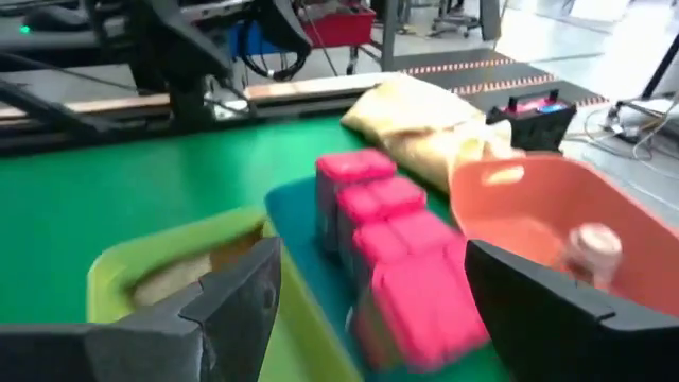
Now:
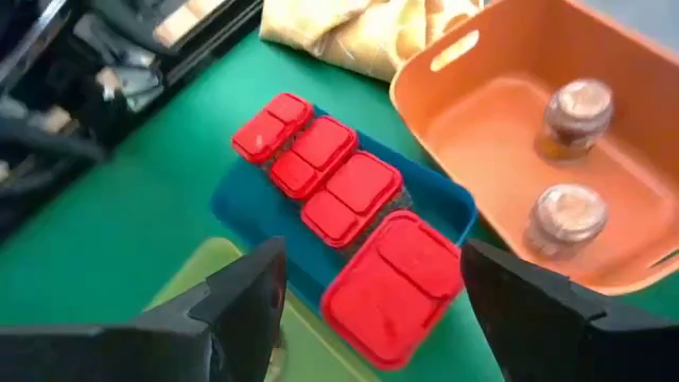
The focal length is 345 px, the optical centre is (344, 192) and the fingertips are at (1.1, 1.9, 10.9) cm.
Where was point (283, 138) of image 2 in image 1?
[365, 176]
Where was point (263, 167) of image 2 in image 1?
[335, 186]
